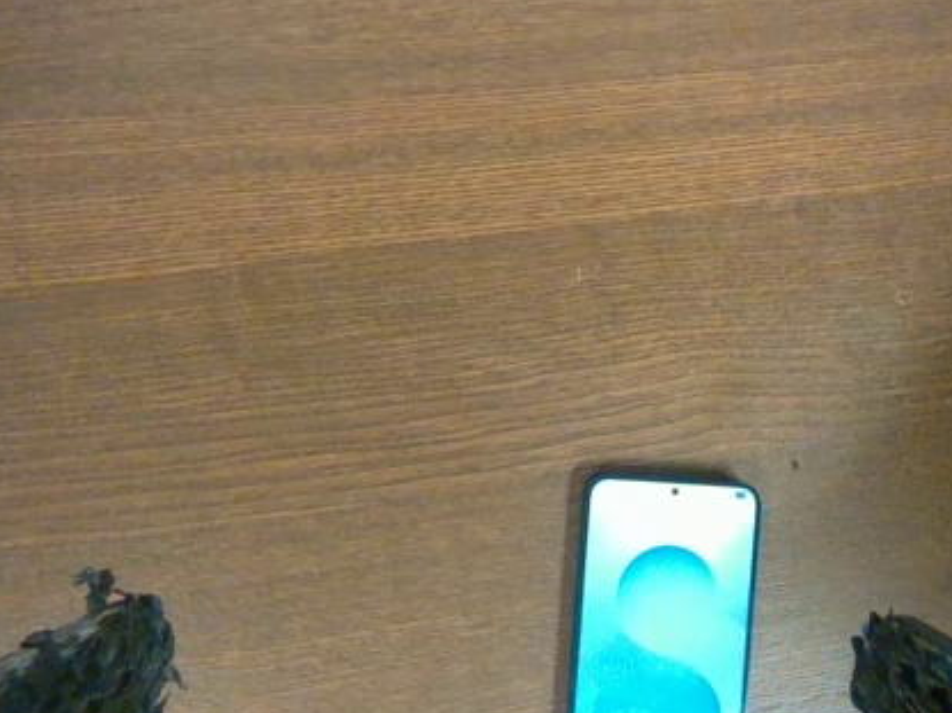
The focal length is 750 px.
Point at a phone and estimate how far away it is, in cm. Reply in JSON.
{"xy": [668, 558], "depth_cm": 31.8}
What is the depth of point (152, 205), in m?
0.306
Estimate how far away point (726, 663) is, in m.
0.320
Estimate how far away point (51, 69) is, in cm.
30.2
